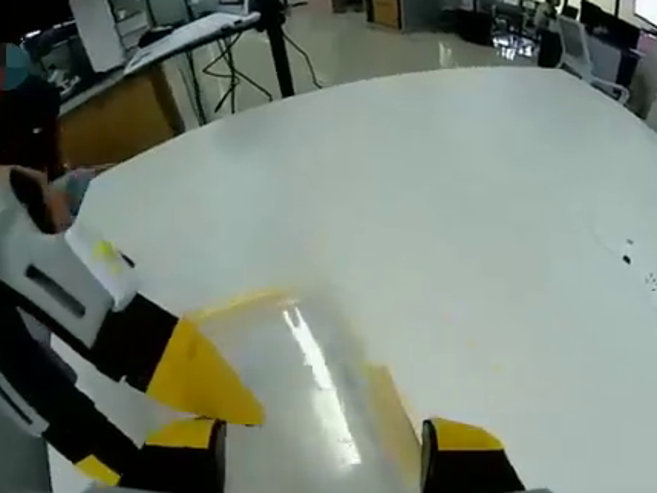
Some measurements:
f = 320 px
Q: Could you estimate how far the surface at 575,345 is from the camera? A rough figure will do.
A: approx. 18 centimetres
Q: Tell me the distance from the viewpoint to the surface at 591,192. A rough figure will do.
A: approx. 29 centimetres
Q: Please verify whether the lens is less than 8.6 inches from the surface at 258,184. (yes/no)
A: no
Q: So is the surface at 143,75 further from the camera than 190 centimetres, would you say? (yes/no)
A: no
